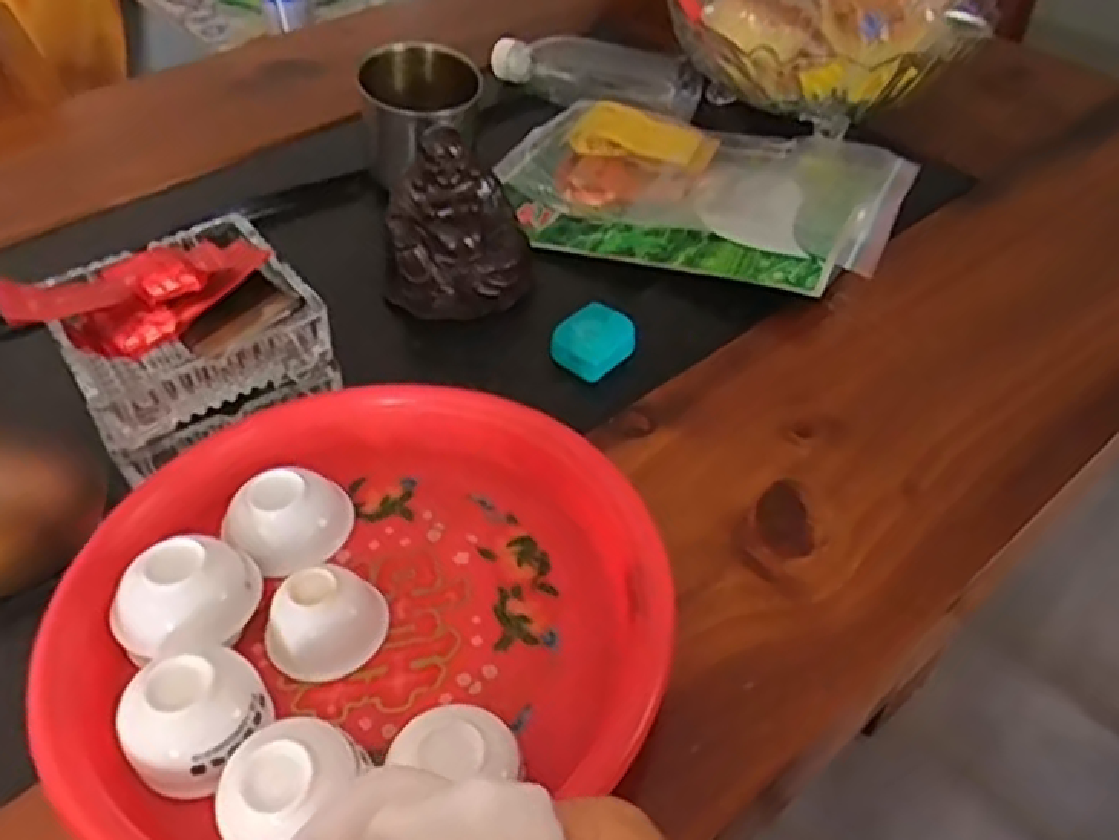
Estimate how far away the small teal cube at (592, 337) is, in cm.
52.9
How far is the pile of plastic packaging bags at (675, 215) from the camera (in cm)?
63.4
